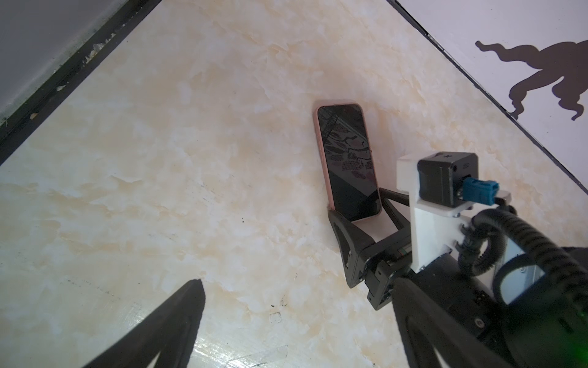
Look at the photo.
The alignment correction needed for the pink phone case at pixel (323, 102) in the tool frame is 0.038 m right and 0.044 m up.
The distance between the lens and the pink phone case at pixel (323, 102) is 0.288 m.
